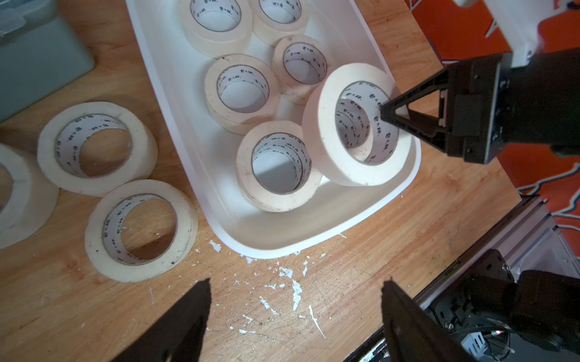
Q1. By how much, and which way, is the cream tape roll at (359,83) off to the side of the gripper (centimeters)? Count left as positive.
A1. -7.4

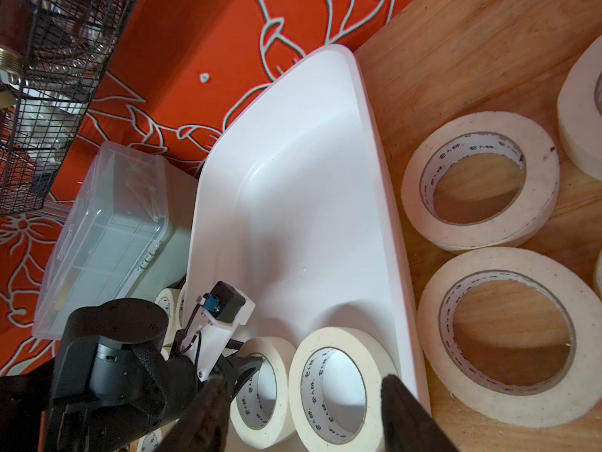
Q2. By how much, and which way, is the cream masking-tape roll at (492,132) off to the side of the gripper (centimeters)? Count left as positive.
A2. -16.1

